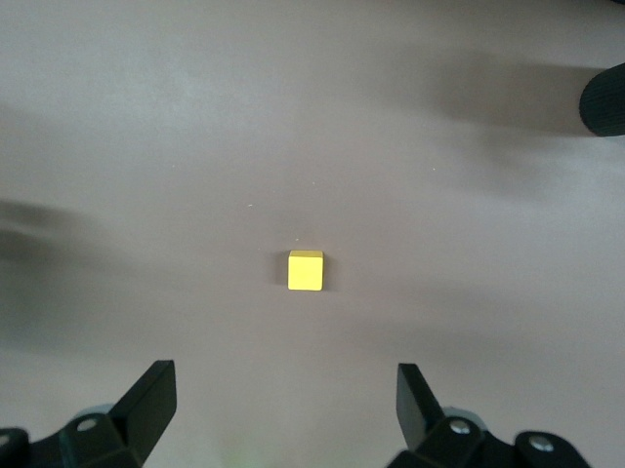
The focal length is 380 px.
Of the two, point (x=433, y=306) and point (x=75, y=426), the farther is point (x=433, y=306).
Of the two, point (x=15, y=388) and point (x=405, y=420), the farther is point (x=15, y=388).
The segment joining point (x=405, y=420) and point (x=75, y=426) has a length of 0.104 meters.
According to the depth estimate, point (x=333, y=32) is 0.545 meters from the camera.
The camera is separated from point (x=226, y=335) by 0.627 meters.
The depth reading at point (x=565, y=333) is 0.616 meters.
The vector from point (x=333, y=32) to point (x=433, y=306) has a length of 0.447 meters.
